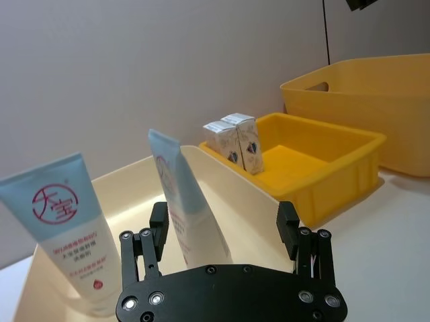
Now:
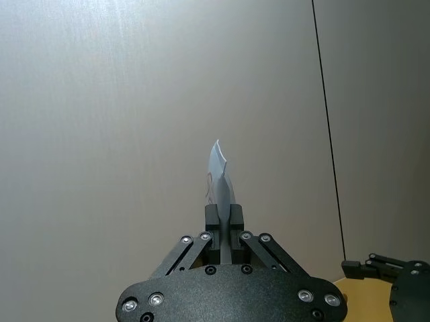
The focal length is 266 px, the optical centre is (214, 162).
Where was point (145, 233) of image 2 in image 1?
[104, 9]
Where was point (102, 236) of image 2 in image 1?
[57, 10]
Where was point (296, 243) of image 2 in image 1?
[274, 26]
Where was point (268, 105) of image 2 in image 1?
out of view
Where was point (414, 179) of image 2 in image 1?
out of view
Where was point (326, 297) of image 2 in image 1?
on the gripper
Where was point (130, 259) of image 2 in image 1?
[96, 38]
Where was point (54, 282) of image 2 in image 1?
[22, 60]
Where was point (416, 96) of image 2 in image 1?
out of view
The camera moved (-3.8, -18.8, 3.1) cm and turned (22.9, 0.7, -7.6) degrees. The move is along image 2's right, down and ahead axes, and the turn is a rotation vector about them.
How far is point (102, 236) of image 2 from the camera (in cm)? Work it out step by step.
In image 1: (57, 10)
Lens distortion: small
With the camera's turn undone = (57, 10) rotated by (-22.9, -0.7, 7.6) degrees = (87, 113)
Disparity in y = 113 - 236 = -123 px
Pixels from centre = 113 - 162 = -49 px
Depth = (focal length * move down - pixels from centre * move ahead) / disparity = (266 * (-18.8) - (-49) * 3.1) / (-123) = (-5000.8 - (-151.9)) / (-123) = -4848.9 / (-123) = 39.4 cm
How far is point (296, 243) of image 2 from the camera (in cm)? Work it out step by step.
In image 1: (274, 26)
Lens distortion: small
With the camera's turn undone = (274, 26) rotated by (-22.9, -0.7, 7.6) degrees = (274, 150)
Disparity in y = 150 - 243 = -93 px
Pixels from centre = 150 - 162 = -12 px
Depth = (focal length * move down - pixels from centre * move ahead) / disparity = (266 * (-18.8) - (-12) * 3.1) / (-93) = (-5000.8 - (-37.2)) / (-93) = -4963.6 / (-93) = 53.4 cm
